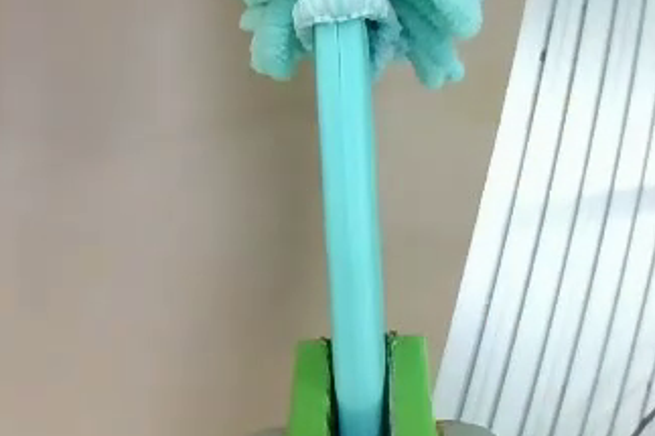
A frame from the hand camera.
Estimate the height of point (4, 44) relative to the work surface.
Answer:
roughly 5.8 inches
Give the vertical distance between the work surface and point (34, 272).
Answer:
roughly 5.7 inches
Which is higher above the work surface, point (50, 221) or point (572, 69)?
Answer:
point (50, 221)
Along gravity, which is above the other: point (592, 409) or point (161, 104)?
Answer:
point (161, 104)
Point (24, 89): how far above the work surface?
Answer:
roughly 5.8 inches
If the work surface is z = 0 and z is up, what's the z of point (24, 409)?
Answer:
roughly 5.7 inches
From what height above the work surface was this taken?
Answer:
roughly 22.9 inches
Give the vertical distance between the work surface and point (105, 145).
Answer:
roughly 5.8 inches
